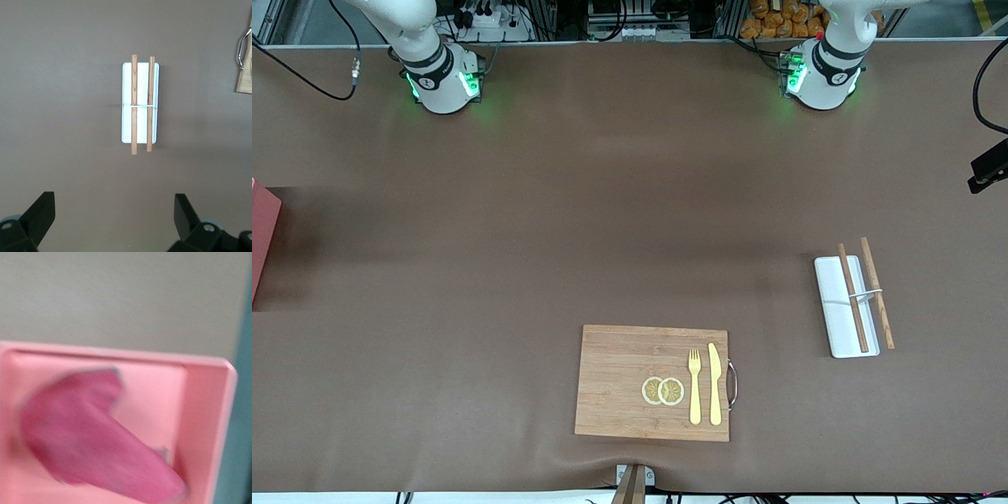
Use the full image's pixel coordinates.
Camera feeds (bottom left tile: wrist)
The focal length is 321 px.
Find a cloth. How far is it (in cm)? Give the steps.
Location: (97, 446)
Edges: (54, 381), (124, 496)
Apparent size = √((124 - 54)² + (496 - 381)²) = 135 px
Actual size ≈ 16.4 cm
Depth = focal length × actual size / apparent size = 321 × 16.4 / 135 = 39.0 cm
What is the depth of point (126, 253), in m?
0.381
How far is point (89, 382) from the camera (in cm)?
38.4
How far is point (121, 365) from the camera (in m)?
0.408
